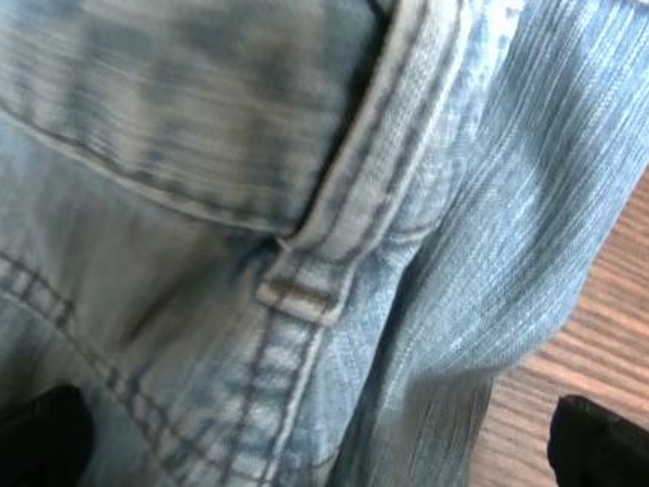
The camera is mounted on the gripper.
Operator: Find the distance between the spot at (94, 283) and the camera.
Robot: approx. 8.6 centimeters
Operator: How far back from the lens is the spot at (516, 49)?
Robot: approx. 9.6 centimeters
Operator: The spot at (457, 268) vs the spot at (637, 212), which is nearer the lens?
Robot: the spot at (457, 268)
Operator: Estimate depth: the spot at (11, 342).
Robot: approx. 8.7 centimeters
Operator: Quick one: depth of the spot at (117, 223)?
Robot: approx. 8.5 centimeters
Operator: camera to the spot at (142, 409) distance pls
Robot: approx. 8.1 centimeters
